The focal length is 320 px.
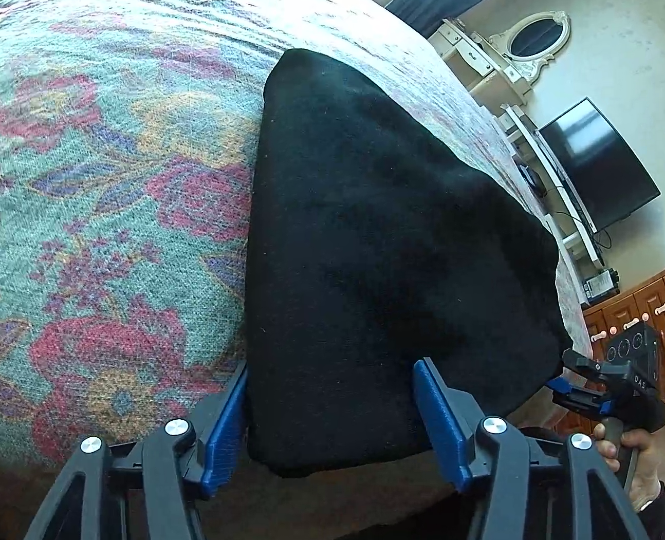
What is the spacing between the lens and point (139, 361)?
96 millimetres

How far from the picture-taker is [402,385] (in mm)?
109

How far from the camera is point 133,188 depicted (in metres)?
0.124

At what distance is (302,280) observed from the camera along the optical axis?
112 mm

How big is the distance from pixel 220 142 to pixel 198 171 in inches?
1.21

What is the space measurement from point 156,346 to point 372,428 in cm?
8.3

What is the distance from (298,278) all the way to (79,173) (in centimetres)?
11.8

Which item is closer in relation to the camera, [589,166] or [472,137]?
[472,137]

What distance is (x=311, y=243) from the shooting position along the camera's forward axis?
121 millimetres

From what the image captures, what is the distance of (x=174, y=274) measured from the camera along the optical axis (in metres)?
0.120

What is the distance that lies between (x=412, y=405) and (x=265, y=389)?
54 millimetres

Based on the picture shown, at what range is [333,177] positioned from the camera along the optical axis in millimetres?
143

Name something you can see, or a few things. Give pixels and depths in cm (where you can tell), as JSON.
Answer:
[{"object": "mirror", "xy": [538, 39]}, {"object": "television", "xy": [597, 162]}, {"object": "flowered bedspread", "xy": [78, 172], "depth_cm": 10.7}, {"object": "black pants", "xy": [376, 249], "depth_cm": 13.3}]

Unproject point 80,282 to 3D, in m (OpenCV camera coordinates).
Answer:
(-0.097, 0.003, 0.092)

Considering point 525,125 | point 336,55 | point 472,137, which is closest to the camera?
point 336,55

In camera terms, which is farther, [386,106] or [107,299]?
[386,106]

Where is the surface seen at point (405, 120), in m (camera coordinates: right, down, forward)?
(0.051, -0.105, 0.199)

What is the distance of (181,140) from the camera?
151mm
